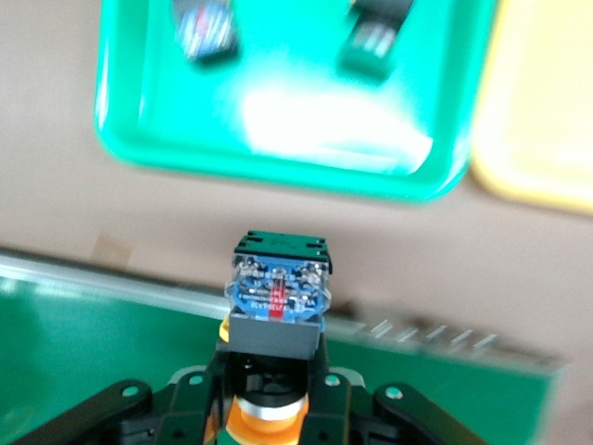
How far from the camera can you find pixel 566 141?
0.817 ft

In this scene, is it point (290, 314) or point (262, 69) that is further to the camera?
point (262, 69)

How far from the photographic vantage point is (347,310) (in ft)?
0.891

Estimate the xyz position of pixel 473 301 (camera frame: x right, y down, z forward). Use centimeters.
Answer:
(12.9, 5.8, 26.5)

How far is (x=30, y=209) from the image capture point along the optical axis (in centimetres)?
28.1

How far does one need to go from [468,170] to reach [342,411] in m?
0.210

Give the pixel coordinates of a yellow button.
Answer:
[224,329]

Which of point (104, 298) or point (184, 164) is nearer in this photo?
point (104, 298)

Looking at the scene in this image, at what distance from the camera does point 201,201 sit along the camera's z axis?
271 mm

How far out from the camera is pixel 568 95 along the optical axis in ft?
0.807

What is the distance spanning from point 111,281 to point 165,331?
0.051m

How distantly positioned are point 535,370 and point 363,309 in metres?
0.110

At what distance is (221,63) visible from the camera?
0.846 feet

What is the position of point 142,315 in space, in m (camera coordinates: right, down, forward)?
(-0.092, 0.054, 0.210)

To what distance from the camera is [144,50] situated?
0.850 feet

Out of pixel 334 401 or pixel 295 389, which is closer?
pixel 334 401

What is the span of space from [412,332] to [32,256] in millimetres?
294

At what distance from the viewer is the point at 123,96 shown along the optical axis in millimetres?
254
